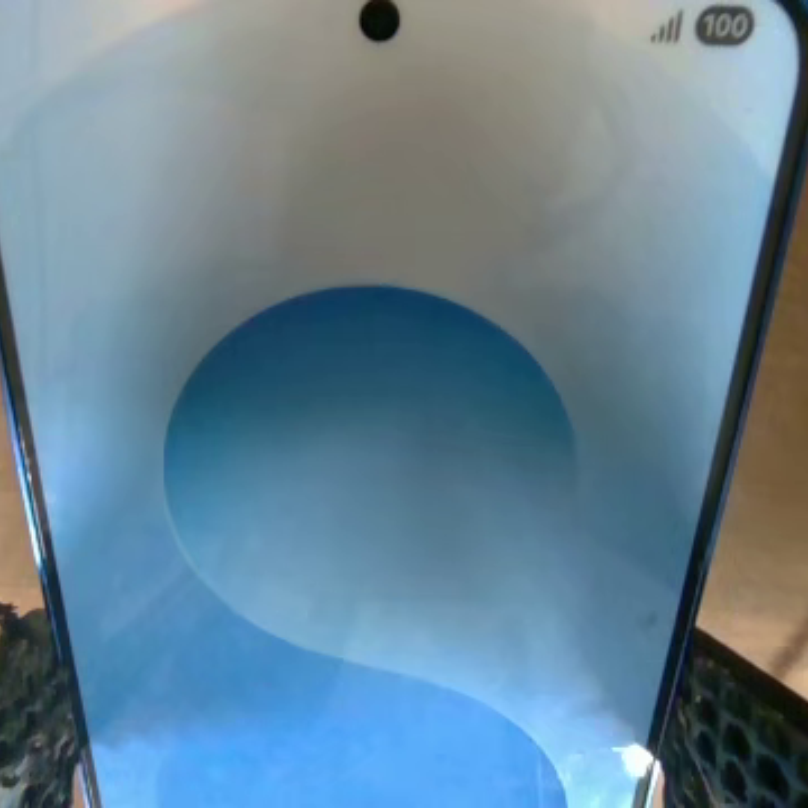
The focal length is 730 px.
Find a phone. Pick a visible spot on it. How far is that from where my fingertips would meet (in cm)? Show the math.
Where the fingertips would meet: at (373, 663), depth ≈ 9.5 cm
Phone: at (382, 227), depth ≈ 6.6 cm
Ahead = object depth − fingertip depth = 6.6 − 9.5 = -2.9 cm
Right of the fingertips ≈ 0.1 cm
Down from the fingertips ≈ -5.0 cm
Straight-line distance = √(ahead² + right² + down²) = √((-2.9)² + 0.1² + (-5.0)²) = 5.8 cm
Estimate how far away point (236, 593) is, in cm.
8.1
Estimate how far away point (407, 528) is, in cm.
7.8
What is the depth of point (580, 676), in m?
0.085
